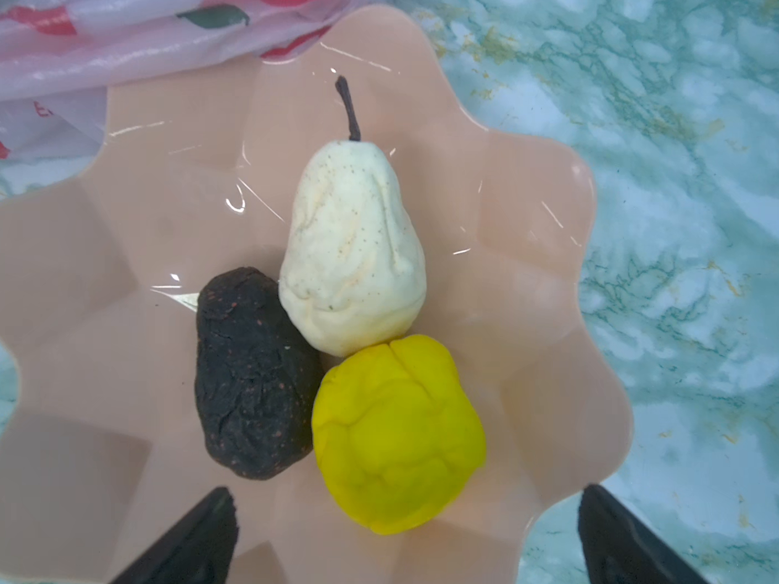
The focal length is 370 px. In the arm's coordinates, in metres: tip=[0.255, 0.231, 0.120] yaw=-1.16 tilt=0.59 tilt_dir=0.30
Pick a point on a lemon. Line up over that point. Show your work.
Lemon: at (396, 431)
Spot straight below the gripper: (392, 467)
Offset right in the image ≈ 0.002 m
Offset up in the image ≈ 0.011 m
Image right, in the arm's axes = (cos(yaw), sin(yaw)) = (cos(-1.16), sin(-1.16)) = (0.399, -0.917)
Image up, in the arm's axes = (-sin(yaw), cos(yaw)) = (0.917, 0.399)
Move = offset right * image right + offset up * image up = 0.002 * (0.399, -0.917) + 0.011 * (0.917, 0.399) = (0.011, 0.003) m
New position = tip + move = (0.255, 0.231) + (0.011, 0.003) = (0.266, 0.234) m
Distance to move = sqrt(0.011^2 + 0.003^2) = 0.011 m
Lined up before moving (within 0.02 m)? 0.011 < 0.02, so yes
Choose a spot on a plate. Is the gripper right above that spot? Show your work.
Plate: at (35, 315)
Spot straight below the gripper: (392, 467)
Offset right in the image ≈ -0.142 m
Offset up in the image ≈ 0.049 m
Image right, in the arm's axes = (cos(yaw), sin(yaw)) = (cos(-1.16), sin(-1.16)) = (0.399, -0.917)
Image up, in the arm's axes = (-sin(yaw), cos(yaw)) = (0.917, 0.399)
Move = offset right * image right + offset up * image up = -0.142 * (0.399, -0.917) + 0.049 * (0.917, 0.399) = (-0.012, 0.150) m
New position = tip + move = (0.255, 0.231) + (-0.012, 0.150) = (0.243, 0.381) m
Distance to move = sqrt((-0.012)^2 + 0.150^2) = 0.150 m
Lined up (within 0.02 m)? 0.150 >= 0.02, so no
